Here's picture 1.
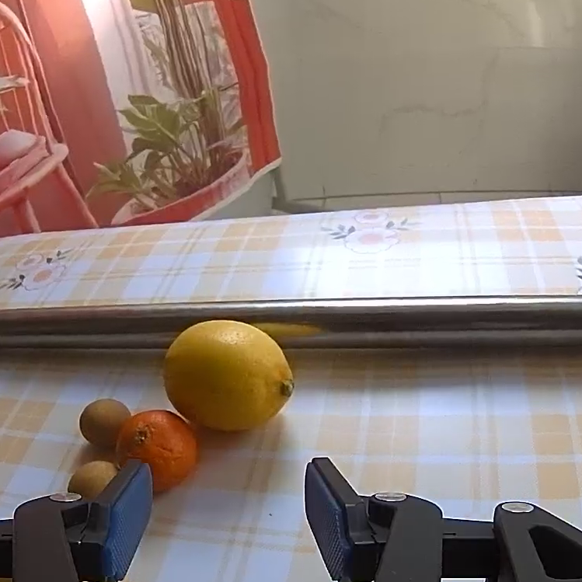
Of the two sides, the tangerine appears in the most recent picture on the left.
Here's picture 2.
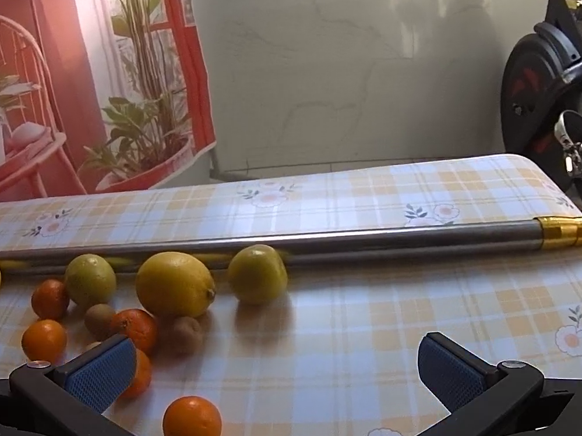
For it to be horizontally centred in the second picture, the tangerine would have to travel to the right.
